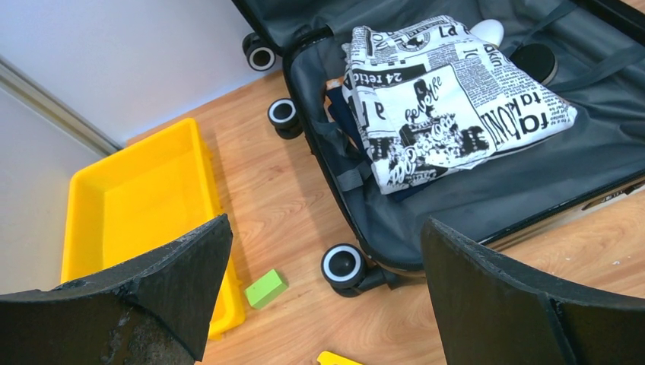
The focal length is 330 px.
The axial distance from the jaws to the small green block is 8.2 centimetres.
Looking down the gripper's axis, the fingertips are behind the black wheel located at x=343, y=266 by 9.0 centimetres.
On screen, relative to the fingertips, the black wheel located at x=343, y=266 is lower.
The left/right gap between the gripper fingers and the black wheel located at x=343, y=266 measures 1.9 centimetres to the right.
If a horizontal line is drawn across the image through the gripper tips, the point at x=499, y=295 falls below it.
